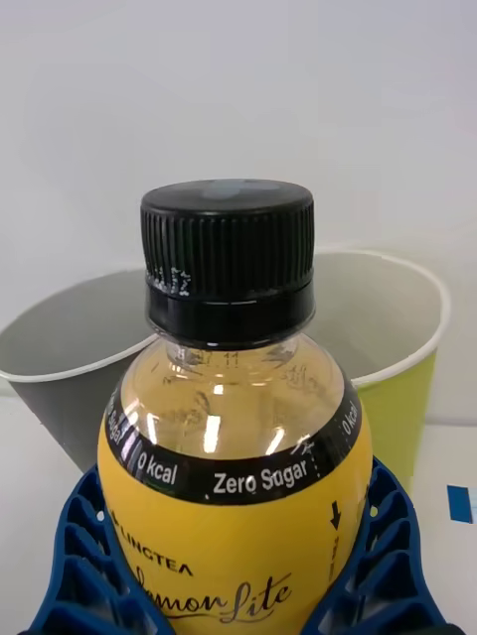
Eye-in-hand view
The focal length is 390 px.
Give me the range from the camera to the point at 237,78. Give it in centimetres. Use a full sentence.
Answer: The distance from the camera to the point at 237,78 is 32.8 centimetres.
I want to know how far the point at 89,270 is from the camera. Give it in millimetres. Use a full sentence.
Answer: The camera sees the point at 89,270 at a depth of 491 millimetres.
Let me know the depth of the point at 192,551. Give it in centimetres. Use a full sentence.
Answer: Looking through the camera, the point at 192,551 is about 7.9 centimetres away.
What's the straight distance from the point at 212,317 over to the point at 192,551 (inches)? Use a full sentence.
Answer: Measured point to point, the point at 212,317 and the point at 192,551 are 1.9 inches apart.
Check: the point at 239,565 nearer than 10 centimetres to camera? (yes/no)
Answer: yes
